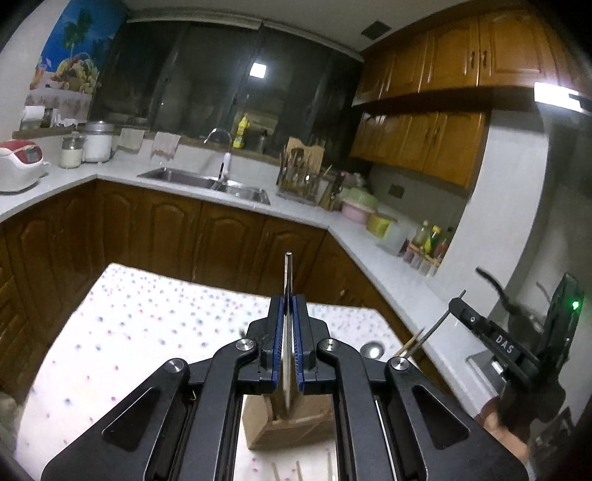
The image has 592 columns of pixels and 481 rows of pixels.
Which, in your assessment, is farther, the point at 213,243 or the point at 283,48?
the point at 283,48

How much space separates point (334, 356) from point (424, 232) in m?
1.300

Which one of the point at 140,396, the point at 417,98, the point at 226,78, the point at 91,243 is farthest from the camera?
the point at 226,78

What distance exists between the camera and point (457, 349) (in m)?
0.465

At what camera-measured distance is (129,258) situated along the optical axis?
1.179 m

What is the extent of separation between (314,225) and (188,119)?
1.319 meters

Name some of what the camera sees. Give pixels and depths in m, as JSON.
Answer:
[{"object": "wooden utensil holder", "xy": [291, 422], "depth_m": 0.188}, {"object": "dotted cloth", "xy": [129, 326], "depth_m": 0.337}]

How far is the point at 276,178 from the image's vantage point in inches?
65.64

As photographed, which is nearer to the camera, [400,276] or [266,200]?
[400,276]

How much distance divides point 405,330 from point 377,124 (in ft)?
4.673

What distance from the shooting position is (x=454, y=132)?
2.448 ft

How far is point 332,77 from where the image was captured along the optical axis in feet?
5.150

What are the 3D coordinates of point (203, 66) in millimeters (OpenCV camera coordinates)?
(-666, -1450, 1375)

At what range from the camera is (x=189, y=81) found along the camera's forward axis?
1407 millimetres

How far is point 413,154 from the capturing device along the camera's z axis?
3.371 ft

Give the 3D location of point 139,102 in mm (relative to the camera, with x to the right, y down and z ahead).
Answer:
(-1235, -1197, 1371)

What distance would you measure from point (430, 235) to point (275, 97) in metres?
1.530

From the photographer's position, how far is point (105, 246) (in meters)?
1.112
